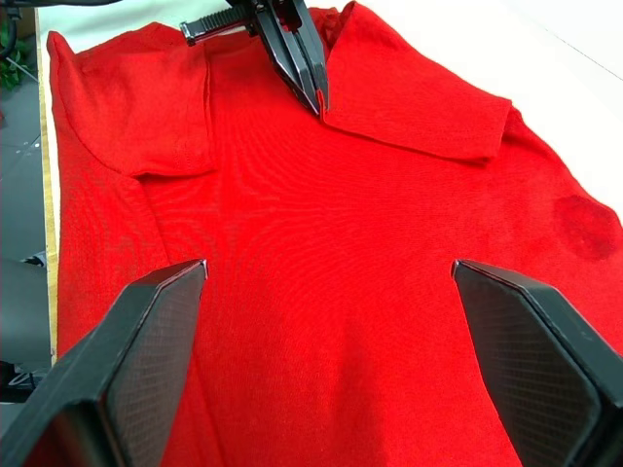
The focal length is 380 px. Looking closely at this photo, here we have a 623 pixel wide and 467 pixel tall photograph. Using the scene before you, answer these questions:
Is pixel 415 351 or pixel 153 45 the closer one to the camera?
pixel 415 351

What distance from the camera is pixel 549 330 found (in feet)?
0.21

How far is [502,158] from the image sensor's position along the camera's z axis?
24.4 cm

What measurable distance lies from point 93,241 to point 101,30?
0.700ft

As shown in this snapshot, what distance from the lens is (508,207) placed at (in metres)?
0.22

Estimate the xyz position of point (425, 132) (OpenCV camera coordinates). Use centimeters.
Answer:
(7.0, -6.1, 23.8)

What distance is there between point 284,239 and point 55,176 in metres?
0.13

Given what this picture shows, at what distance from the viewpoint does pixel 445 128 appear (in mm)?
238

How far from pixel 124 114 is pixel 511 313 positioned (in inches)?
9.67

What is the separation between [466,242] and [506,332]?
0.14 m

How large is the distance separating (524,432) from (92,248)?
0.19 metres

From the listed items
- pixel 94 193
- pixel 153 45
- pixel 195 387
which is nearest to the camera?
pixel 195 387

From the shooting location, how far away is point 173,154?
0.731ft

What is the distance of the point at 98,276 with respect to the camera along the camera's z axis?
177mm

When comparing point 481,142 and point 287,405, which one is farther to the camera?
point 481,142

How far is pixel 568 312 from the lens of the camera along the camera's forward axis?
6.8 centimetres

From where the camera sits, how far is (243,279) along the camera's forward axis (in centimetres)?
18.3

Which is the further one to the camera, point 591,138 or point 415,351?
point 591,138

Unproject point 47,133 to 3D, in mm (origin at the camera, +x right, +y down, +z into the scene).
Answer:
(-162, -59, 230)

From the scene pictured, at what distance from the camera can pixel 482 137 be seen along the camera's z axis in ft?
0.78

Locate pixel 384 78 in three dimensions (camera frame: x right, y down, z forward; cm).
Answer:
(4.9, -10.4, 26.2)

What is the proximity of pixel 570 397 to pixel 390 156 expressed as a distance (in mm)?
192

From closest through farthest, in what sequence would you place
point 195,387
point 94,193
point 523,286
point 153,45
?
point 523,286, point 195,387, point 94,193, point 153,45
